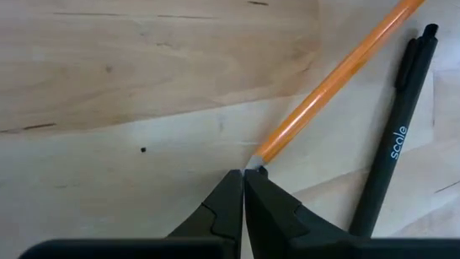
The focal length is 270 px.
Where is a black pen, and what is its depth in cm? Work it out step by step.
Pixel: (419, 50)
Opposite edges: (386, 126), (407, 134)
Span in pixels = sqrt((407 - 386)^2 + (134 - 126)^2) = 22 px
Real span ≈ 1.1 cm
Distance from the camera = focal length * real span / span in pixels = 270 * 1.1 / 22 = 13.5 cm
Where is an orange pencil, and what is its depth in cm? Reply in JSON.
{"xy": [355, 59], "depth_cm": 11.2}
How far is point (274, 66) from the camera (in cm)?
10.9
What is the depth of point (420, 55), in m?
0.140
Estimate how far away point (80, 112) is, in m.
0.084
